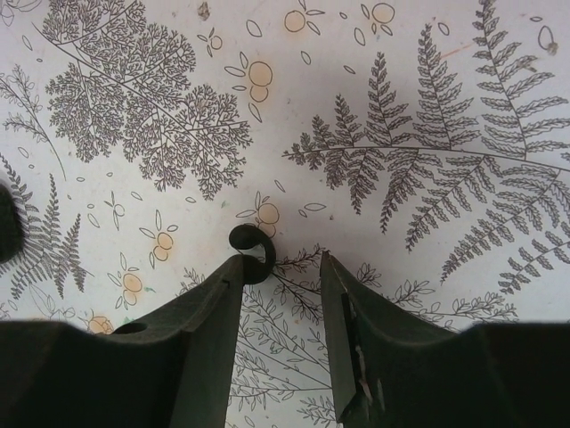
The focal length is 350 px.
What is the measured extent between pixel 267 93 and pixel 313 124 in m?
0.024

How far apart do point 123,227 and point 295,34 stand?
131 mm

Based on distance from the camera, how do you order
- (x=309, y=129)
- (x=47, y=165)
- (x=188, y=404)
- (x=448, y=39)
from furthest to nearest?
(x=47, y=165) → (x=309, y=129) → (x=448, y=39) → (x=188, y=404)

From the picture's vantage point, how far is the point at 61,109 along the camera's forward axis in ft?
0.608

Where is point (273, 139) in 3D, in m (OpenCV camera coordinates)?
(-0.005, -0.034, 0.151)

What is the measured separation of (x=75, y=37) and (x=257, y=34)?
0.099 m

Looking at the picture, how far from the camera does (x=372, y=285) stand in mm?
151

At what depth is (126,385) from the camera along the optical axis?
0.047m

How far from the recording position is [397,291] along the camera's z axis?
0.148 m

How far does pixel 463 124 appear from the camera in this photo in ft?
0.415

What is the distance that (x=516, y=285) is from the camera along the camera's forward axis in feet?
0.435

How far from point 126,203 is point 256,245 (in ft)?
0.252

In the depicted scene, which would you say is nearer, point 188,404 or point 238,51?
point 188,404

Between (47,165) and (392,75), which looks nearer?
(392,75)

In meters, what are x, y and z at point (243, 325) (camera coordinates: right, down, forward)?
(-0.021, 0.054, 0.177)

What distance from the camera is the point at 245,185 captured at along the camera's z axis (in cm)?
16.0

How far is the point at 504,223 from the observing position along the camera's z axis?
129 millimetres

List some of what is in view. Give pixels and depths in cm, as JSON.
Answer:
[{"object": "earbud", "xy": [252, 254], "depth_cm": 16.7}]
